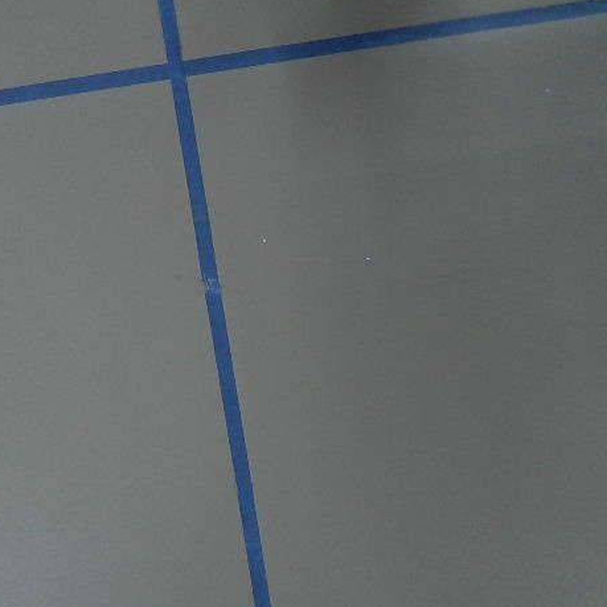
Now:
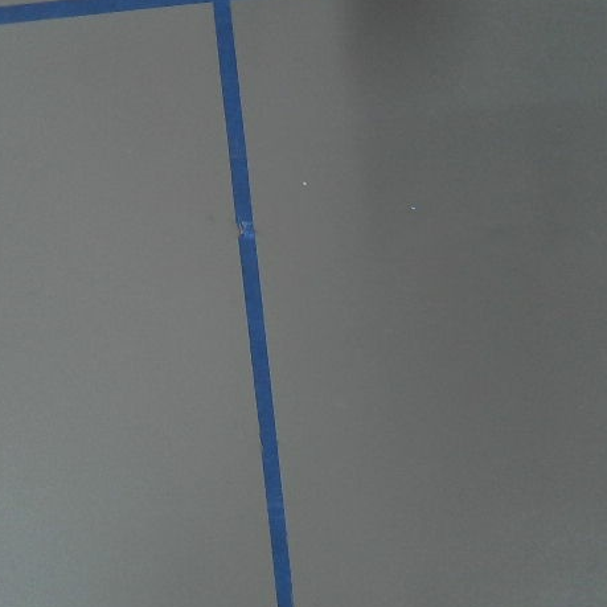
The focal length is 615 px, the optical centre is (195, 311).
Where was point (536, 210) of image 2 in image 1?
[483, 255]
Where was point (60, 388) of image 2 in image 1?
[44, 442]
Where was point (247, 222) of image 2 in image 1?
[213, 279]
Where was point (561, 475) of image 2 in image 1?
[525, 504]
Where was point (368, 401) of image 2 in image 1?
[336, 442]
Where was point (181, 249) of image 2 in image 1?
[152, 306]
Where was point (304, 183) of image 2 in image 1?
[264, 240]
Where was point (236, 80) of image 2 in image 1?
[195, 148]
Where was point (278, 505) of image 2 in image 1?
[256, 546]
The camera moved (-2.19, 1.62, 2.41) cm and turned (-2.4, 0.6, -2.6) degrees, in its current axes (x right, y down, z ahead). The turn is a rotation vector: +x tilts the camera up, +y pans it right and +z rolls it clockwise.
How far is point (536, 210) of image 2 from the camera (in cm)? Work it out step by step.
In image 1: (483, 255)
Lens distortion: small
With the camera's turn undone = (483, 255) rotated by (2.4, -0.6, 2.6) degrees = (479, 242)
Shift in x = 479 - 536 = -57 px
Pixels from centre = 479 - 195 = 284 px
Depth = (focal length * move right - pixels from centre * move ahead) / shift = (615 * (-2.19) - 284 * 2.41) / (-57) = (-1346.85 - 684.44) / (-57) = -2031.29 / (-57) = 35.6 cm
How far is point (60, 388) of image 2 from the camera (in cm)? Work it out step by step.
In image 1: (44, 442)
Lens distortion: small
With the camera's turn undone = (44, 442) rotated by (2.4, -0.6, 2.6) degrees = (33, 409)
Shift in x = 33 - 60 = -27 px
Pixels from centre = 33 - 195 = -162 px
Depth = (focal length * move right - pixels from centre * move ahead) / shift = (615 * (-2.19) - (-162) * 2.41) / (-27) = (-1346.85 - (-390.42)) / (-27) = -956.43 / (-27) = 35.4 cm
